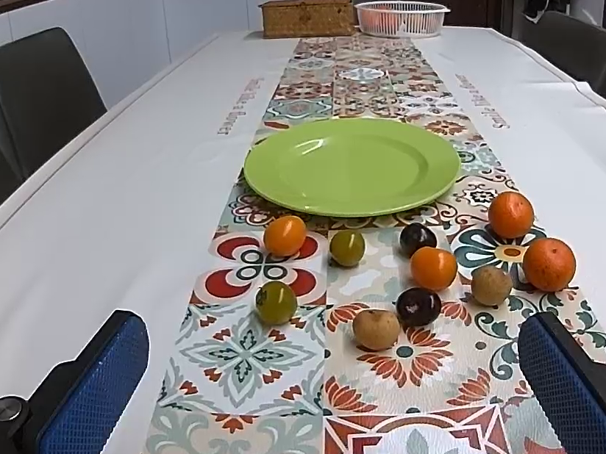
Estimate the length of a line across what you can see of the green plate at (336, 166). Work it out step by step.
Physical span: about 21.4 cm
Edges: (244, 167), (459, 167)
Span in pixels = 459 - 244 = 215 px
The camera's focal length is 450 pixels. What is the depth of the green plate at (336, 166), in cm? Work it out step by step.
Distance = focal length * physical span / span in pixels = 450 * 21.4 / 215 = 44.8 cm
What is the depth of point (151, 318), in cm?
29.2
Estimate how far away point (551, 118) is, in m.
0.609
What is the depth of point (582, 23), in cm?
84.5
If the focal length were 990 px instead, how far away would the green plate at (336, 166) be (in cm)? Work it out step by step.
Distance = focal length * physical span / span in pixels = 990 * 21.4 / 215 = 98.5 cm
